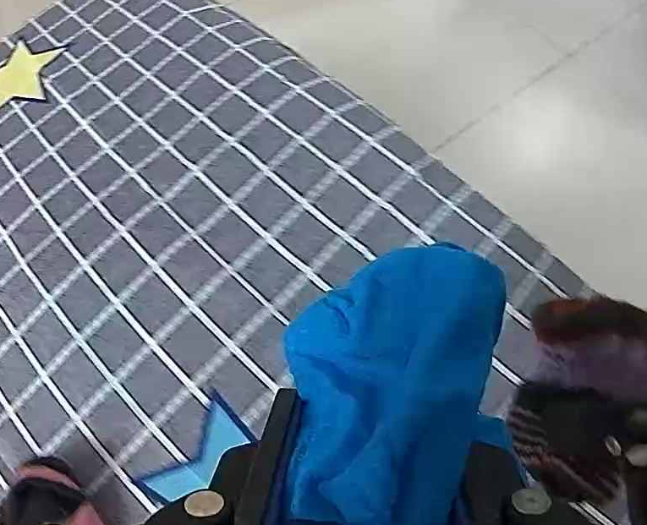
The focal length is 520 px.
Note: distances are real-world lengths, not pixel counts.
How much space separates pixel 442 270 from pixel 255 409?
265 millimetres

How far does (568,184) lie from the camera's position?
3.733 ft

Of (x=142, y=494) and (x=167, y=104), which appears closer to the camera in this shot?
(x=142, y=494)

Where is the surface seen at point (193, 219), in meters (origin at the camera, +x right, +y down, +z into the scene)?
(-0.101, -0.033, 0.394)

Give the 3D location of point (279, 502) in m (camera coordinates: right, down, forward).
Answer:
(-0.008, 0.039, 0.078)

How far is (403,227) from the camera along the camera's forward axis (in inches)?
15.45

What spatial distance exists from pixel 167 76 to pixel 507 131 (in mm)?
961

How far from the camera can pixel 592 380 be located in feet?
0.527

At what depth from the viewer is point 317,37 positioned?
51.41 inches

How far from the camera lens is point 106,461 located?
31.2cm

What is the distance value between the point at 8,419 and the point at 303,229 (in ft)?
0.877

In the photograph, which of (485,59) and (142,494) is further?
(485,59)

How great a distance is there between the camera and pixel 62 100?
1.469 ft

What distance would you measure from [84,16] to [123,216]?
0.292m

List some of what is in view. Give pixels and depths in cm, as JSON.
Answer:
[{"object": "bunched blue cloth", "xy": [391, 442], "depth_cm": 7.8}, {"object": "checked mat", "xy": [106, 222], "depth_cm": 38.9}]

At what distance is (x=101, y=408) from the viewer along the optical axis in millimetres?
327

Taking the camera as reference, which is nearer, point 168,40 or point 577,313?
point 577,313

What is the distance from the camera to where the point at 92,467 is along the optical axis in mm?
309
